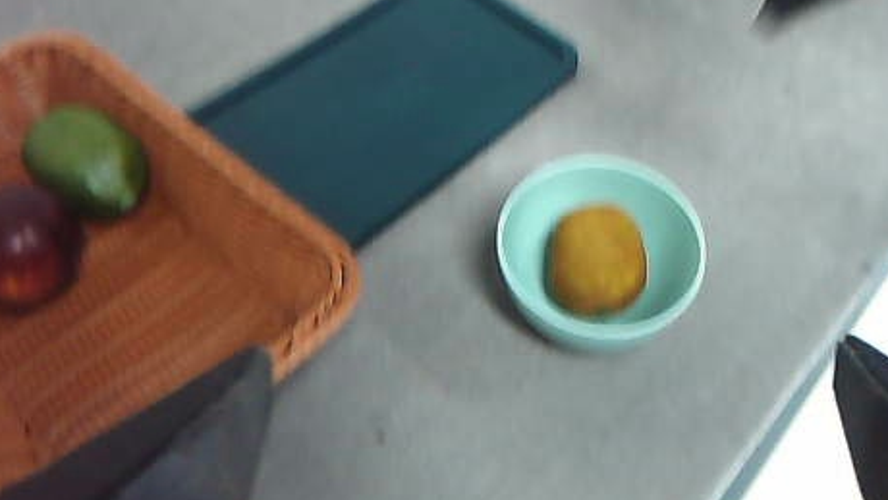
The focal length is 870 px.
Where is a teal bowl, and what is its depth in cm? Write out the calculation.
Pixel: (578, 182)
Opposite edges: (556, 160), (645, 338)
Size in pixels = √((645 - 556)² + (338 - 160)²) = 199 px
True size ≈ 12.2 cm
Distance from the camera = focal length · true size / size in pixels = 870 · 12.2 / 199 = 53.3 cm
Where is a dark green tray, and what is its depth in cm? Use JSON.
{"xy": [369, 114], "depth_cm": 61.6}
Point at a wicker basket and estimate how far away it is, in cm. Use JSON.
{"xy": [219, 269], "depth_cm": 51.9}
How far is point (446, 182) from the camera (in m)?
0.589
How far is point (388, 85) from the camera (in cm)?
63.5
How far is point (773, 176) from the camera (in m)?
0.616
